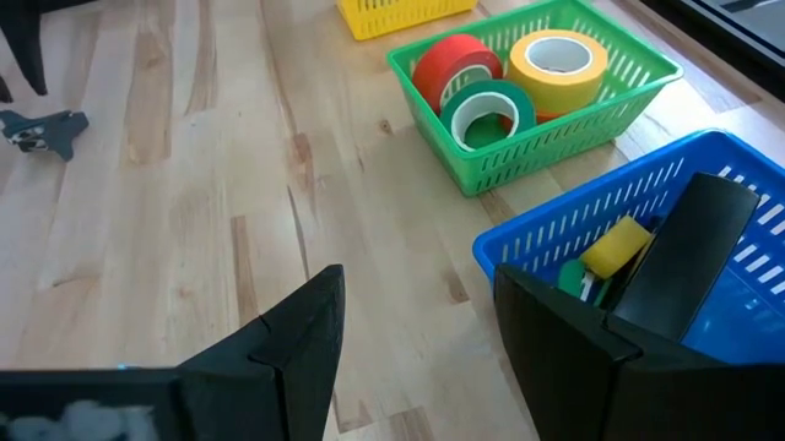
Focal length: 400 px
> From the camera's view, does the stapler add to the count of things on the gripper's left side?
no
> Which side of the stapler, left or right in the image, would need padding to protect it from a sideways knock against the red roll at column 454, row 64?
left
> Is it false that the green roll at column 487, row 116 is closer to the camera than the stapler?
yes
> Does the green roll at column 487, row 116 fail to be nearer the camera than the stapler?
yes
